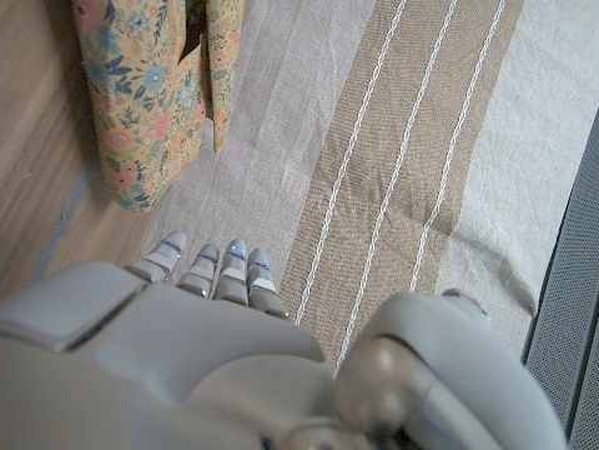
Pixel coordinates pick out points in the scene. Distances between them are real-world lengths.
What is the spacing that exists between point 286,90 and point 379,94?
198 millimetres

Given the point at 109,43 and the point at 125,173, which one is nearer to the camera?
the point at 109,43

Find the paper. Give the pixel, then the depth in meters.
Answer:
[139, 94], 0.185 meters

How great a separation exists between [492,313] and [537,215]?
232mm

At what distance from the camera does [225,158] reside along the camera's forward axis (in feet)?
1.683

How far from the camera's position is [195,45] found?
23.2 cm

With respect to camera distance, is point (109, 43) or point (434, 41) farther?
point (434, 41)

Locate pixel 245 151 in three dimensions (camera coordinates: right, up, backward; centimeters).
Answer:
(-10.5, 12.8, -52.4)

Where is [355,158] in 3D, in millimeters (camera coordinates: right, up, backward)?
(109, 124, -574)

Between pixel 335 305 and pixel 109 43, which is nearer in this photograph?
pixel 109 43

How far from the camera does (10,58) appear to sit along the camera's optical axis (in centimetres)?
12.8

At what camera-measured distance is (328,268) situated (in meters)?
0.547

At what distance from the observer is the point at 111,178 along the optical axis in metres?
0.225

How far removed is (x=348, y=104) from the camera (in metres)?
0.580

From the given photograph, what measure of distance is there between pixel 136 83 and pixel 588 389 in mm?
1645

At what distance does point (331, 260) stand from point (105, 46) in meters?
0.461

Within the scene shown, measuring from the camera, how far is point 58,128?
17.5 cm

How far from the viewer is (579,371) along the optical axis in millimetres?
1164
